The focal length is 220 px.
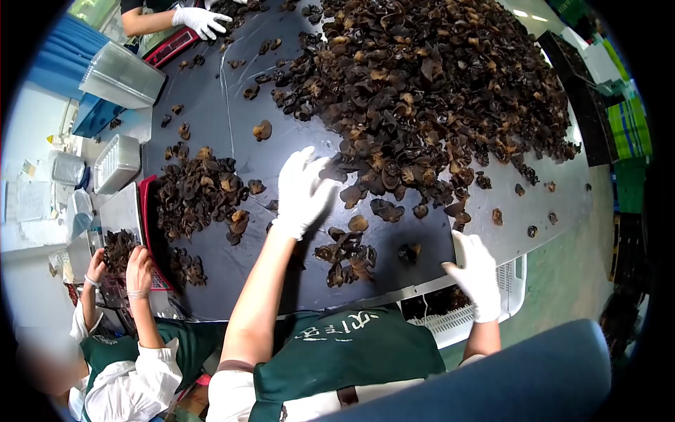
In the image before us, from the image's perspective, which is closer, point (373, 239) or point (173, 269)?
point (373, 239)

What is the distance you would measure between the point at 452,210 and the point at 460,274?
149 mm

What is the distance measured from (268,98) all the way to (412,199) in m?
0.397

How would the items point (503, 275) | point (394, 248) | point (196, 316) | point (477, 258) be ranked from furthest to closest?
point (503, 275)
point (196, 316)
point (394, 248)
point (477, 258)

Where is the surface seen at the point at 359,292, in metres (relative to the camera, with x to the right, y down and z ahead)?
(0.064, 0.166, 0.436)

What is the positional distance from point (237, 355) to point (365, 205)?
35.8 cm

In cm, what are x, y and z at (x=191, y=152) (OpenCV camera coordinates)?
(-37.3, -16.7, 48.2)

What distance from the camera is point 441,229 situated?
413 millimetres

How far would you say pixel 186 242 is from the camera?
0.480 metres

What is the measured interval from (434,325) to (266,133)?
95.2cm

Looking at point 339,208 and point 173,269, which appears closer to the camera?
point 339,208

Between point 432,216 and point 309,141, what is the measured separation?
0.301 m

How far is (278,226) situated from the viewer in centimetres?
35.2

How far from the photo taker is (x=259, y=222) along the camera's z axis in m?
0.456

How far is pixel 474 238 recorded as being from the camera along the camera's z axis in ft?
1.085

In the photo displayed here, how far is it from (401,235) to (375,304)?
162 millimetres

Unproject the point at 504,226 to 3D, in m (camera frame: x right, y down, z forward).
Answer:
(0.419, 0.030, 0.390)

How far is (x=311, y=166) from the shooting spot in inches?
14.26

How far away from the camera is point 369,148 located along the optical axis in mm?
380

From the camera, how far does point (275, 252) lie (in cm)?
33.4

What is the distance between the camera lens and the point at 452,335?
65.0 centimetres

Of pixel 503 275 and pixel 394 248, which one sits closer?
pixel 394 248

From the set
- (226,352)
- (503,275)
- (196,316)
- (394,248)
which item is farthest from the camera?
(503,275)
